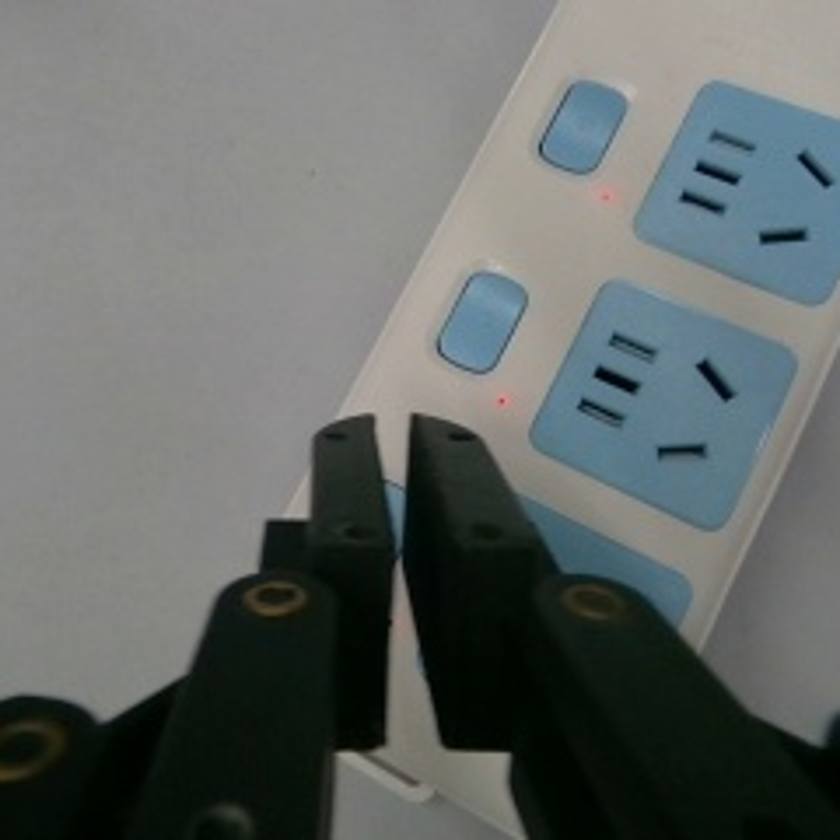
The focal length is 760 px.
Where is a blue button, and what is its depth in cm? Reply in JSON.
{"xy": [589, 113], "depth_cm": 14.0}
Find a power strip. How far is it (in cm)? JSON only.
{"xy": [621, 320], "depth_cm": 13.1}
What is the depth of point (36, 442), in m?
0.179
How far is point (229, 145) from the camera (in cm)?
18.6
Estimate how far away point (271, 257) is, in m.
0.178
